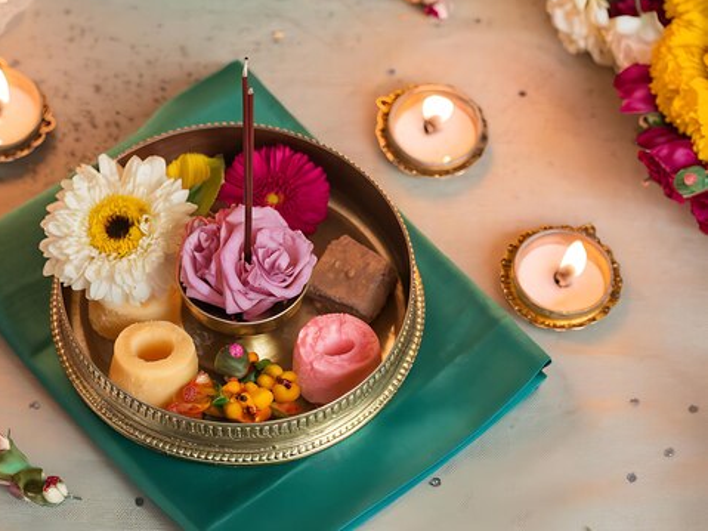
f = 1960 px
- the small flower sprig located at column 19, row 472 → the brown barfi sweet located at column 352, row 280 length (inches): 7.6
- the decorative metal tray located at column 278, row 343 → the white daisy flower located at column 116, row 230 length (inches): 4.2
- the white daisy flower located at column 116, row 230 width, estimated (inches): 2.8
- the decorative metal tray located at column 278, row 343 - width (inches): 7.1
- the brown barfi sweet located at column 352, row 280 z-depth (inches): 38.9
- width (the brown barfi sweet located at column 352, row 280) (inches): 1.6
